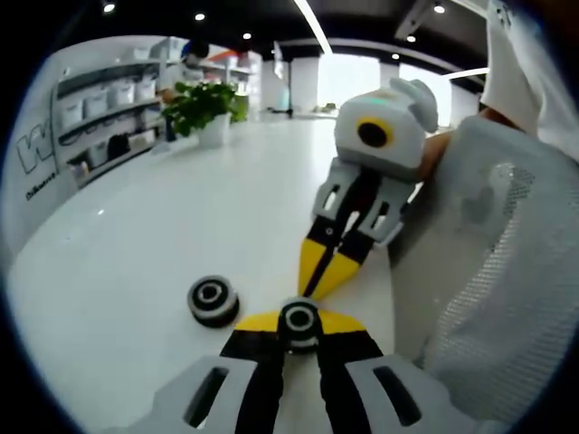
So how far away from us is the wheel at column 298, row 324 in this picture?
11.7 centimetres
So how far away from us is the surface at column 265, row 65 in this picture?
380.2 centimetres
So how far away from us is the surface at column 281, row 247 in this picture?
21.0 centimetres
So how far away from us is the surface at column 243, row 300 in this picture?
15.1 centimetres
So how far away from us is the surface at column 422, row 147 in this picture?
11.2 centimetres
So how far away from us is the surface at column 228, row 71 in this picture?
250.0 centimetres
